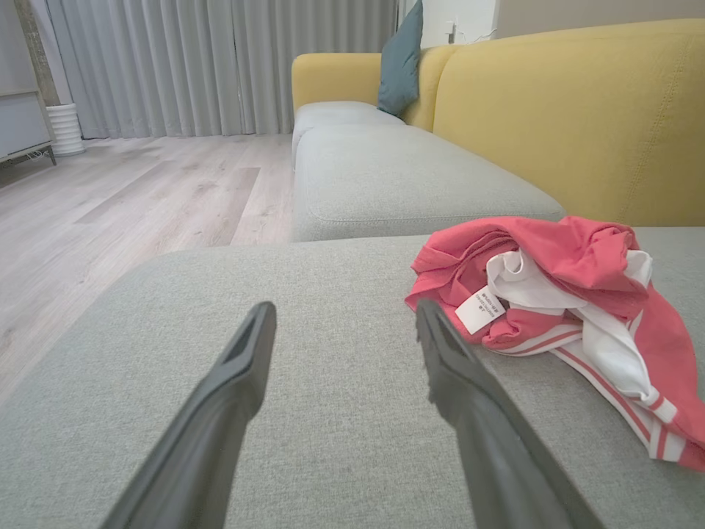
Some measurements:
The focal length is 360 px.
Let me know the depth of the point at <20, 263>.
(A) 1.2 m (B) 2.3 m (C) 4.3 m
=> A
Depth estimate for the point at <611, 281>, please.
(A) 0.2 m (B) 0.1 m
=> A
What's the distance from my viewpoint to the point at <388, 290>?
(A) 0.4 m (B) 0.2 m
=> A
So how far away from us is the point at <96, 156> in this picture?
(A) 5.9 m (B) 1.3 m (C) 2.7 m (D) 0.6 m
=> C
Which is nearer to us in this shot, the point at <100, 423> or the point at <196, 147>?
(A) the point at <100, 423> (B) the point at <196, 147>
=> A
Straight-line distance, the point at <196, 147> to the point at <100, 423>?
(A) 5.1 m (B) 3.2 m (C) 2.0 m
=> B
